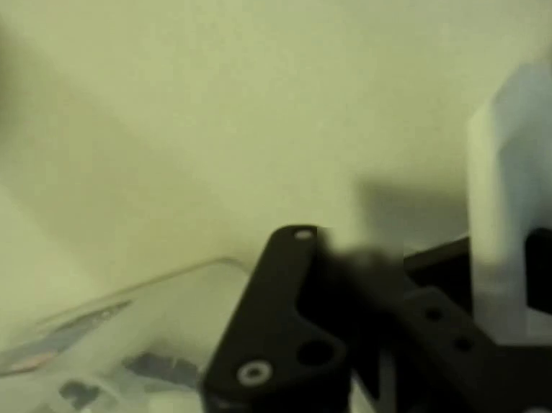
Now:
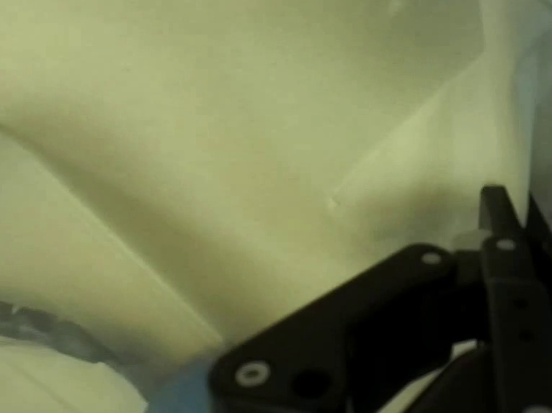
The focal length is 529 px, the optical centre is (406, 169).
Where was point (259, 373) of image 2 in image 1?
on the gripper
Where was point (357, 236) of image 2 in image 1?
hidden
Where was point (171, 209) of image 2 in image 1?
hidden
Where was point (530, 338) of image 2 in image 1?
on the gripper
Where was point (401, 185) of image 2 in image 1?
hidden
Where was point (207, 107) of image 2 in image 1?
hidden
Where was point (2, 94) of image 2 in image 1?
[223, 236]
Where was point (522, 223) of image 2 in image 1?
on the gripper
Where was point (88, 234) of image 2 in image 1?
hidden
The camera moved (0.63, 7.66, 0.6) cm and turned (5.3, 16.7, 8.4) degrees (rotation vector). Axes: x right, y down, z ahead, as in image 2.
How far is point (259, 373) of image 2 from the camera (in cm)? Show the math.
In image 1: it moves with the camera, so can't triangulate
Depth by eye ≈ 8.6 cm
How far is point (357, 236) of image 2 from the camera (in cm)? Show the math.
In image 1: hidden, so can't triangulate
Depth by eye ≈ 18.1 cm
